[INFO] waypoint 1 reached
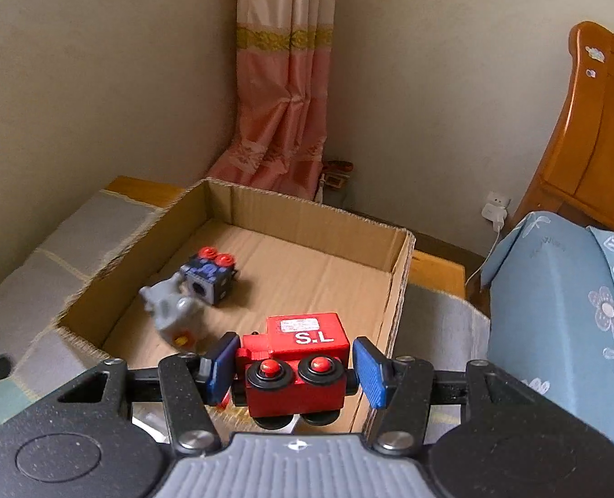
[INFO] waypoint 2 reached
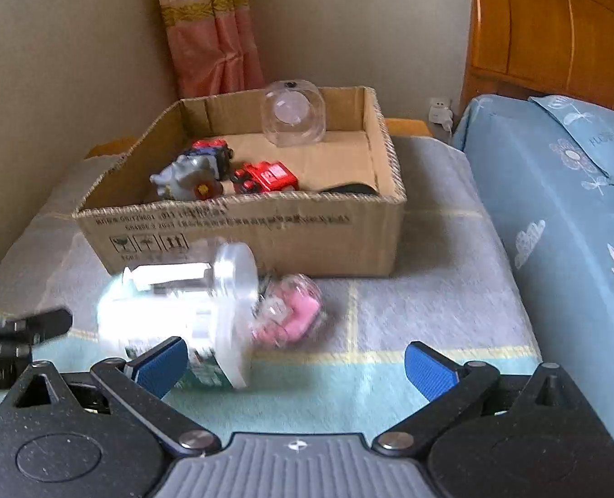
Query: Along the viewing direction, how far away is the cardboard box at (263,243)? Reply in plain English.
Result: The distance between the camera and the cardboard box at (263,243) comes out to 236 mm.
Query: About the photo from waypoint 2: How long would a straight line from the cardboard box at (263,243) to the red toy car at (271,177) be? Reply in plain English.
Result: Going straight from the cardboard box at (263,243) to the red toy car at (271,177) covers 80 mm.
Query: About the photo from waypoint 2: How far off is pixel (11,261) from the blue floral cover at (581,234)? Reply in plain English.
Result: The distance separating the blue floral cover at (581,234) and pixel (11,261) is roughly 852 mm.
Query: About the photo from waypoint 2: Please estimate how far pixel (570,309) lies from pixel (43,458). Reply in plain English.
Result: The Euclidean distance from pixel (570,309) to pixel (43,458) measures 643 mm.
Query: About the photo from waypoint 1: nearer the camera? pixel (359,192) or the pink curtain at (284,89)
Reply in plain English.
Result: Of pixel (359,192) and the pink curtain at (284,89), the lower depth value goes to the pink curtain at (284,89).
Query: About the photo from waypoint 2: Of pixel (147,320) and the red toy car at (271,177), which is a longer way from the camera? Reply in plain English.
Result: Of pixel (147,320) and the red toy car at (271,177), the one farther from the camera is the red toy car at (271,177).
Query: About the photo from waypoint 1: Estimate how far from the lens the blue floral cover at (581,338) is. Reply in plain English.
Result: Relative to the camera, the blue floral cover at (581,338) sits at a depth of 481 mm.
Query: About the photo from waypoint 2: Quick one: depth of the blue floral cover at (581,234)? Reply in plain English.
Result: From the look of it, the blue floral cover at (581,234) is 443 mm from the camera.
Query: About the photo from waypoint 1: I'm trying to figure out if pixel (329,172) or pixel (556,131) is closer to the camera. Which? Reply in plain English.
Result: In the comparison between pixel (329,172) and pixel (556,131), the closer to the camera is pixel (556,131).
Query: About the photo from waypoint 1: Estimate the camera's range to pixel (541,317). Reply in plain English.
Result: From the lens, pixel (541,317) is about 590 mm away.
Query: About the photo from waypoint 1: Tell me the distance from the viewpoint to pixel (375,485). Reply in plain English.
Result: Along the camera's viewing axis, pixel (375,485) is 43 mm out.
